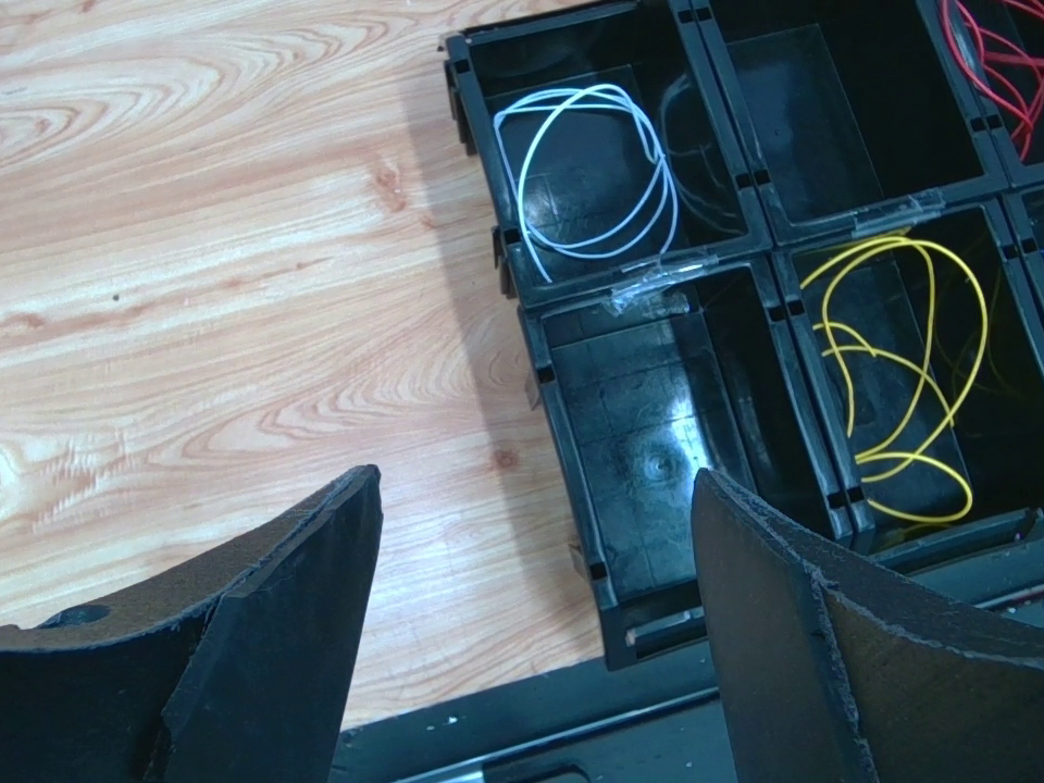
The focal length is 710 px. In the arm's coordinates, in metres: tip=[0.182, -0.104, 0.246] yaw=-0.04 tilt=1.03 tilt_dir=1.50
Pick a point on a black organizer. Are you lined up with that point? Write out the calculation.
Black organizer: pixel (686, 384)
Where the gripper would land if it went straight down: (521, 500)
Gap right in the picture ≈ 0.091 m
Gap up in the picture ≈ 0.065 m
Picture right, in the arm's axes = (cos(yaw), sin(yaw)) = (cos(-0.04), sin(-0.04)) = (0.999, -0.040)
Picture up, in the arm's axes = (-sin(yaw), cos(yaw)) = (0.040, 0.999)
Move = gap right * picture right + gap up * picture up = 0.091 * (0.999, -0.040) + 0.065 * (0.040, 0.999) = (0.094, 0.061) m
Goal = tip + move = (0.182, -0.104) + (0.094, 0.061) = (0.276, -0.043) m
Distance to move = sqrt(0.094^2 + 0.061^2) = 0.112 m
Lined up (within 0.02 m)? 0.112 >= 0.02, so no
